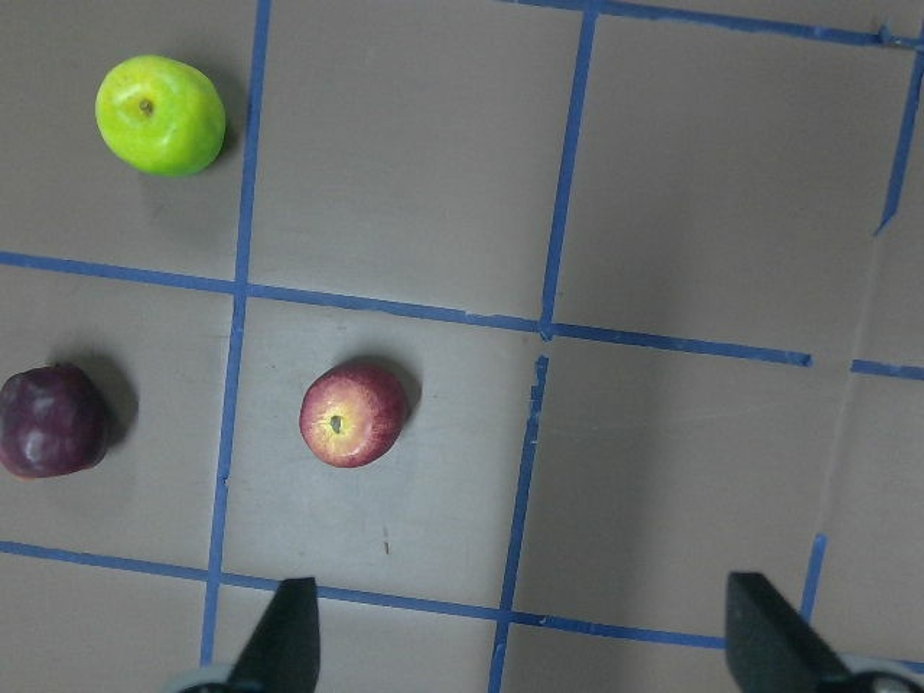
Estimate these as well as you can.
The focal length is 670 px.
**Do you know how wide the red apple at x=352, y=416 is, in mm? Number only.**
82

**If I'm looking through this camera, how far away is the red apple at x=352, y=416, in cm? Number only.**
46.9

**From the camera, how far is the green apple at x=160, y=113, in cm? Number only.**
44.2

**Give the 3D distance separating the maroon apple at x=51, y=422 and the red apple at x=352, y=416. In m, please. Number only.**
0.216

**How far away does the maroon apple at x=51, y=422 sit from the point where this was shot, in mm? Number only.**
475

